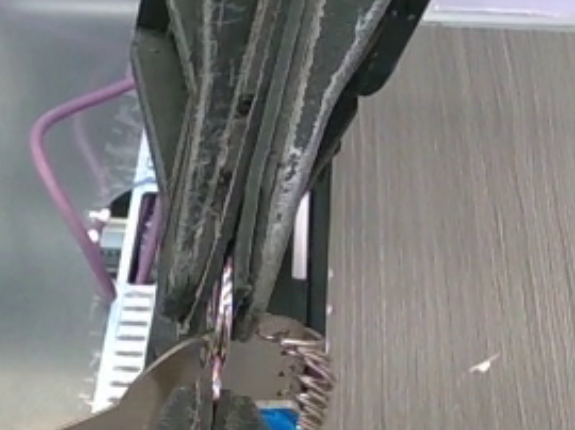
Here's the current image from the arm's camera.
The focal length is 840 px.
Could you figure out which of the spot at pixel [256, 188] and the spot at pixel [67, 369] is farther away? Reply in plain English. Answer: The spot at pixel [67, 369] is farther.
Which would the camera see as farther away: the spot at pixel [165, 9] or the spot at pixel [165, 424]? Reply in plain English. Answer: The spot at pixel [165, 9] lies farther out.
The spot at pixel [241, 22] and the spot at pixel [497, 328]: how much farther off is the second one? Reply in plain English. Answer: It's 40.0 cm deeper.
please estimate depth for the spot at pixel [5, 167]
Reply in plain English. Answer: The camera is 60.6 cm from the spot at pixel [5, 167].
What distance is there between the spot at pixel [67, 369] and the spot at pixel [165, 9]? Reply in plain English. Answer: Best guess: 36.9 cm.
